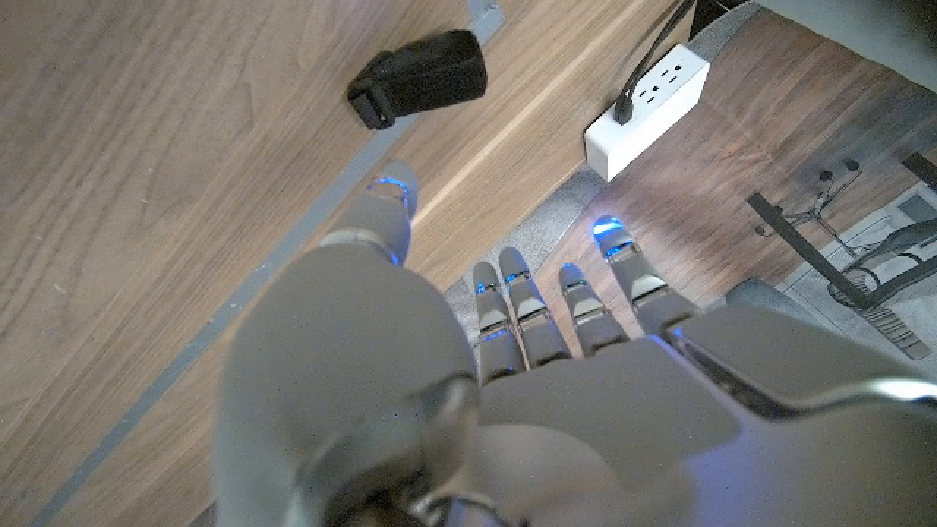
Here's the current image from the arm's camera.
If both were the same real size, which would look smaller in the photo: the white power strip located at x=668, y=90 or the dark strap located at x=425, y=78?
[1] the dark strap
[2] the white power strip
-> [2]
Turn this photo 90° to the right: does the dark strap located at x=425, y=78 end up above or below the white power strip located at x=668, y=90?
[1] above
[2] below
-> [1]
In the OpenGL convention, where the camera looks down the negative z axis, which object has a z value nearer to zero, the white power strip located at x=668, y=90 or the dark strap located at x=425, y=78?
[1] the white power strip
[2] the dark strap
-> [2]
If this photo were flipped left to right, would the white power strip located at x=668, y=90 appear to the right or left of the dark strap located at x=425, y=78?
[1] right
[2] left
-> [2]
